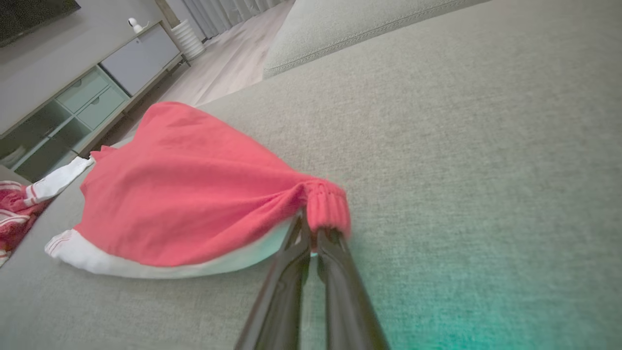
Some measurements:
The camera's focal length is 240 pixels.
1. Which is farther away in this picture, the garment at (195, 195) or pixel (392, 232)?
garment at (195, 195)
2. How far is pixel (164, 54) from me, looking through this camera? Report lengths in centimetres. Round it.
236
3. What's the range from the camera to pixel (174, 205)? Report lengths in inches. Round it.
5
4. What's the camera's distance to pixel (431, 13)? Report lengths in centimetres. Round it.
37
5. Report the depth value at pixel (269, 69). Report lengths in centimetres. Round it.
50
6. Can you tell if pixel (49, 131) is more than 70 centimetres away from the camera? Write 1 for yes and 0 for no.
1
